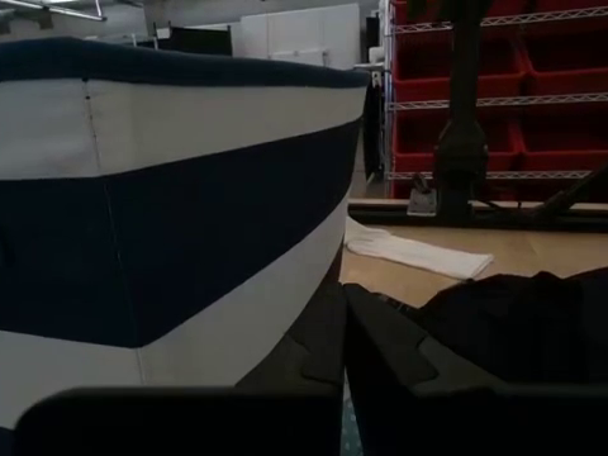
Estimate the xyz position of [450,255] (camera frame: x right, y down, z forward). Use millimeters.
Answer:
(215, 40, 598)

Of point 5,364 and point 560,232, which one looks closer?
point 5,364

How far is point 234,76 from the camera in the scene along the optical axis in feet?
0.504

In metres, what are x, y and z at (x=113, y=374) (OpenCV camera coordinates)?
(-0.074, 0.057, 0.159)

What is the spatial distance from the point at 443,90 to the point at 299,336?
2175mm

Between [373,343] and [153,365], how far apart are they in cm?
11.5

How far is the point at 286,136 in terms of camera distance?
7.78 inches

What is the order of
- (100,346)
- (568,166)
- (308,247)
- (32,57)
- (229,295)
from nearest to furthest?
(32,57), (100,346), (229,295), (308,247), (568,166)

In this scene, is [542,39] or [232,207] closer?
[232,207]

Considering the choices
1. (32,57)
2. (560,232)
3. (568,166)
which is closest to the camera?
(32,57)

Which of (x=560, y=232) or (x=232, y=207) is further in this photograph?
(x=560, y=232)

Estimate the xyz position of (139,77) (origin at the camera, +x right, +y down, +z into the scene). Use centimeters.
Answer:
(-4.8, -4.4, 11.9)

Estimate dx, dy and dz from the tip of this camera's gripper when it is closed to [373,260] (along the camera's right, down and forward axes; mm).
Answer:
(90, 28, 493)

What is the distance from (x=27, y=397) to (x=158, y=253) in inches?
3.90

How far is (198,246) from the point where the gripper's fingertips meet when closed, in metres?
0.078

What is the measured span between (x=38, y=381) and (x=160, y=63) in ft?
0.460

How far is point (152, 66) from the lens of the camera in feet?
0.401

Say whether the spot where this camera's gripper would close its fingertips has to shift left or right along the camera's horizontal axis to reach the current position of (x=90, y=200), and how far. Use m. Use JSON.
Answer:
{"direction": "left", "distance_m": 0.075}

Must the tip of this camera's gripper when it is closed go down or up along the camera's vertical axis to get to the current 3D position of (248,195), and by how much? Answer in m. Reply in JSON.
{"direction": "up", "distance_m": 0.034}

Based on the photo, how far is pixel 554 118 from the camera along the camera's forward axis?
192.0cm

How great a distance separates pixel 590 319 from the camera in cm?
24.8

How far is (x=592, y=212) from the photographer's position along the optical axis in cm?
70.4

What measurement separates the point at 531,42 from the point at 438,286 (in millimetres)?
1932

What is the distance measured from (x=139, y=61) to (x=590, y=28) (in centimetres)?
230.2

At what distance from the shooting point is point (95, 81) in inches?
4.31

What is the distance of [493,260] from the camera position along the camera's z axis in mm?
577

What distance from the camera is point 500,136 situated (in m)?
1.962
